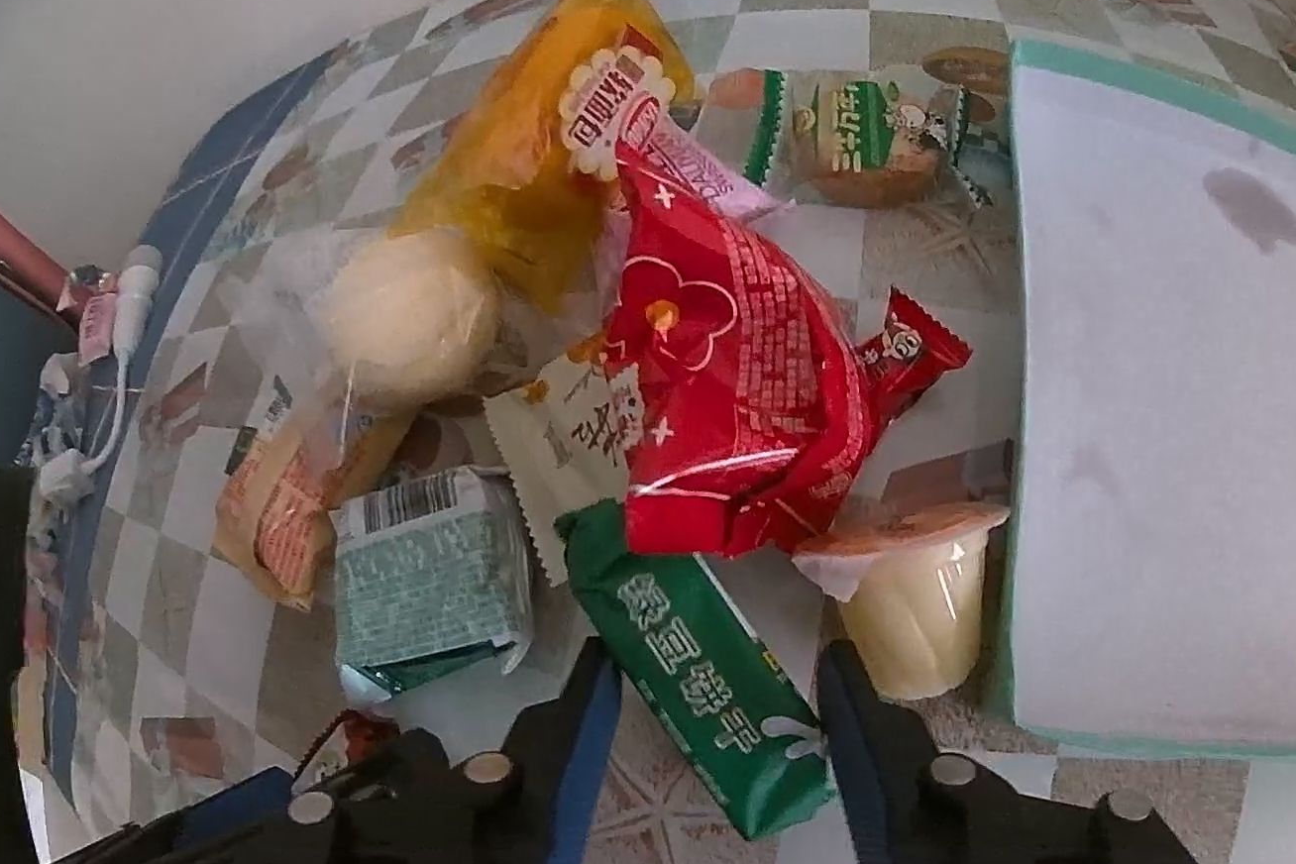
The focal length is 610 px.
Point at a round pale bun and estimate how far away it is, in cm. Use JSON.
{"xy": [410, 326], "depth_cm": 14.1}
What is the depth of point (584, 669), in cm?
10.4
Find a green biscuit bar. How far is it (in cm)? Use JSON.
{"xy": [712, 678], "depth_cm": 10.6}
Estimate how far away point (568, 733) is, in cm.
8.7
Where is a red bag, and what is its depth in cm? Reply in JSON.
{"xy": [752, 380], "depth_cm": 10.9}
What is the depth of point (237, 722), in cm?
17.4
